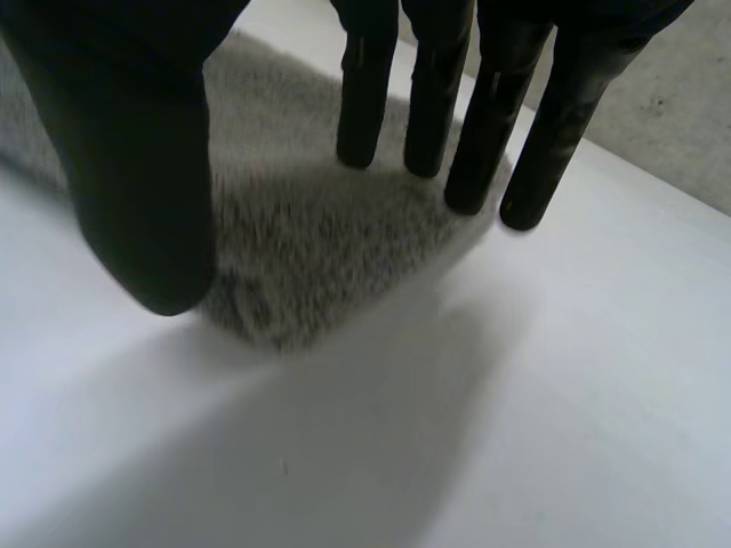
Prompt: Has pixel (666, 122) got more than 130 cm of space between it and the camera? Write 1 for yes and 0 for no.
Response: 0

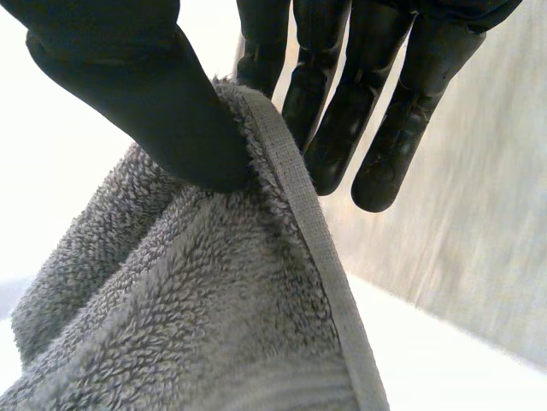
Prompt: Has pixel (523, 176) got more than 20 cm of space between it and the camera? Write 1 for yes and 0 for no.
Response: 1

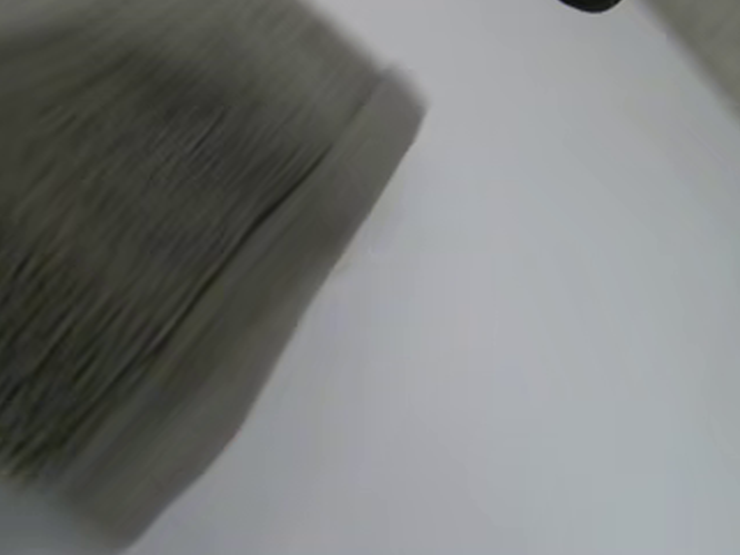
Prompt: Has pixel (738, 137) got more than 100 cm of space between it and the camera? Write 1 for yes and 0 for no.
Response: 0

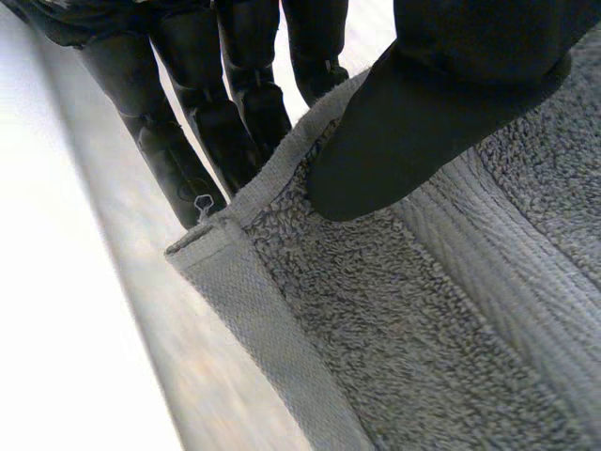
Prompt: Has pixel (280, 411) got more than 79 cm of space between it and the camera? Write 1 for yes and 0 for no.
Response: 0

